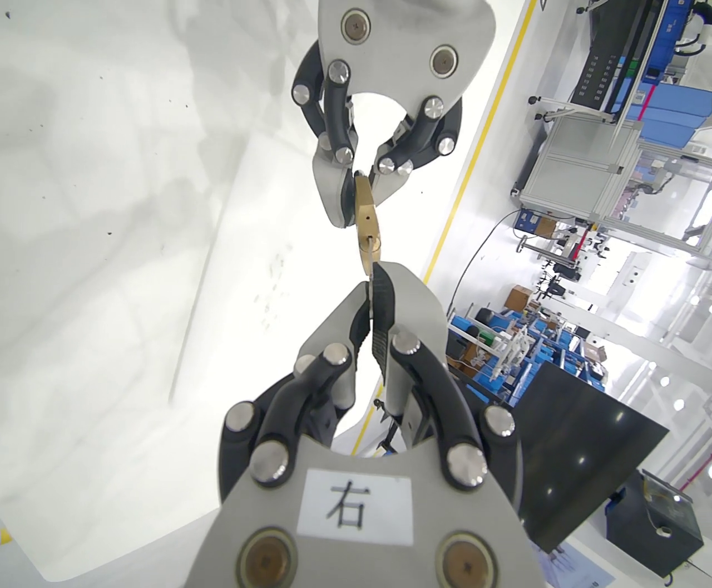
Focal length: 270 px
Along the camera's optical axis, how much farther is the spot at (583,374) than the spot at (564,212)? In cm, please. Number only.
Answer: 165.2
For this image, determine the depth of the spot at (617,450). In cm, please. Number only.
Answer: 161.8
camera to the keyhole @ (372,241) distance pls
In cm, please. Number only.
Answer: 13.8
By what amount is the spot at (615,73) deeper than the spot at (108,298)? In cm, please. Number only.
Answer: 188.1
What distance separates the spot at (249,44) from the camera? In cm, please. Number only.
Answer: 18.9
